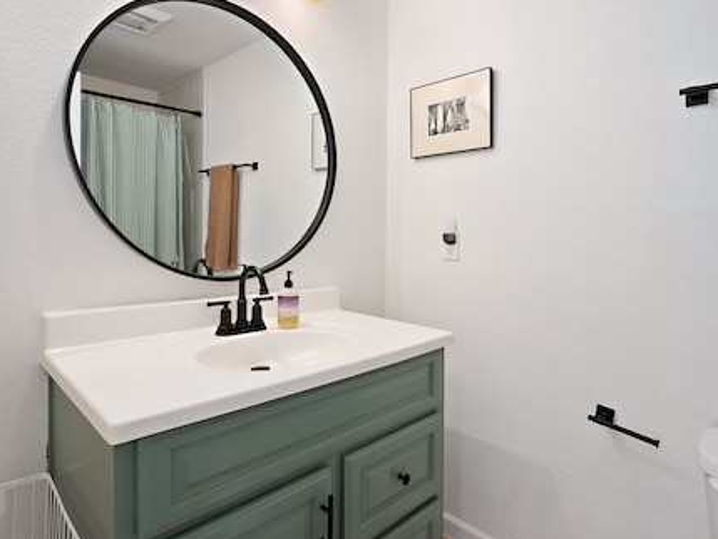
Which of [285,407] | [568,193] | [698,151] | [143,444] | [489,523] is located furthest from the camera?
[489,523]

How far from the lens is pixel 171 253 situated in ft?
4.32

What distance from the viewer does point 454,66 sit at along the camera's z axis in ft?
5.30

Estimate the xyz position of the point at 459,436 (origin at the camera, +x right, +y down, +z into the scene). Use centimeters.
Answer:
(38, 63, 172)

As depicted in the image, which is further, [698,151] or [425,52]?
[425,52]

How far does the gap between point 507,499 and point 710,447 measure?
0.74 m

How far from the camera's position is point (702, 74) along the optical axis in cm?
109

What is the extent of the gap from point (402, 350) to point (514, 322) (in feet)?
1.82

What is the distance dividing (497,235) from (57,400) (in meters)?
1.34

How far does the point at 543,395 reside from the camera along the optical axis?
146cm

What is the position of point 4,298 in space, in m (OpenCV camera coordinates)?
(-0.82, 0.06, 1.06)

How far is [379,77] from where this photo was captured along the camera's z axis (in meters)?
1.82

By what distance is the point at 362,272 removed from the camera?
5.96ft

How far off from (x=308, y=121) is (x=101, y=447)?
3.96 feet

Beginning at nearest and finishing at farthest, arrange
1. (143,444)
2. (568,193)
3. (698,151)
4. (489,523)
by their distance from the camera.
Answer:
(143,444) → (698,151) → (568,193) → (489,523)

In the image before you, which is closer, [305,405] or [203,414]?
[203,414]

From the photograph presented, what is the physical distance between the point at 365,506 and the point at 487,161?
1132mm

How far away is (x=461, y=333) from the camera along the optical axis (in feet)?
5.48

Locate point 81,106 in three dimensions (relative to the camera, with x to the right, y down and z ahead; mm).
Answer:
(-700, -414, 1133)

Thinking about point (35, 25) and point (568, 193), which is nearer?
point (35, 25)

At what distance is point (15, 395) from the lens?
3.58 ft

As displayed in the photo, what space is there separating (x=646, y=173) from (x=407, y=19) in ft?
3.66

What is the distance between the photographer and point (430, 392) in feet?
4.19
